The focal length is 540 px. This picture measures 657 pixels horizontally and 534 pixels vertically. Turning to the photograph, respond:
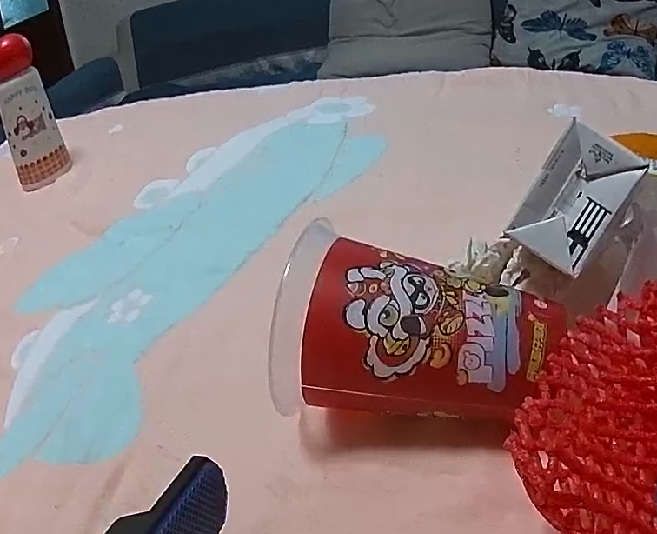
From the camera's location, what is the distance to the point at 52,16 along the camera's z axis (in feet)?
7.168

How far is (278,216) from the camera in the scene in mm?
425

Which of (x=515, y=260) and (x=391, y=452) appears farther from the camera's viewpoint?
(x=515, y=260)

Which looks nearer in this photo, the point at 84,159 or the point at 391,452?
the point at 391,452

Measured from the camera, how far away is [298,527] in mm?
206

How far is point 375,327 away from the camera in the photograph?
20.4 centimetres

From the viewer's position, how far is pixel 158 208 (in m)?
0.476

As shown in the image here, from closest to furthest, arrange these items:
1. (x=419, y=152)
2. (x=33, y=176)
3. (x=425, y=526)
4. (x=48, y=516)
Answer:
(x=425, y=526), (x=48, y=516), (x=419, y=152), (x=33, y=176)

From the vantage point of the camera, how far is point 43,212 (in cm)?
52.6

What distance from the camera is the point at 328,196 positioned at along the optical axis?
437 millimetres

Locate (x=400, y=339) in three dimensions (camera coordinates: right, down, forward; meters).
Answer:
(0.027, 0.028, 0.202)

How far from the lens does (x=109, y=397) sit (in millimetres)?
290

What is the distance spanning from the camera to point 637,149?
1.178 feet

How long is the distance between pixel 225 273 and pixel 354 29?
1.715 metres

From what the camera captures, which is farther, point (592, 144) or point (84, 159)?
point (84, 159)

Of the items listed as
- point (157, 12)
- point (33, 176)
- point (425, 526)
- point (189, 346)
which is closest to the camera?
point (425, 526)

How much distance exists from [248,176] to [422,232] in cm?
20.1

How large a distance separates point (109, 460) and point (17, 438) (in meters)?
0.078

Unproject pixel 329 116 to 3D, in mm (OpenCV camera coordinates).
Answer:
(-3, -167, 584)

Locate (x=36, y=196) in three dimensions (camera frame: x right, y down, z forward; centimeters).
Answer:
(-35.4, -8.8, 56.9)

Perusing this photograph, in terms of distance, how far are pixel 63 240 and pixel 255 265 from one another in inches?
8.72

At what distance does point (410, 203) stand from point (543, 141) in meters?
0.166

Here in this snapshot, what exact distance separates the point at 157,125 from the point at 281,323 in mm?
558
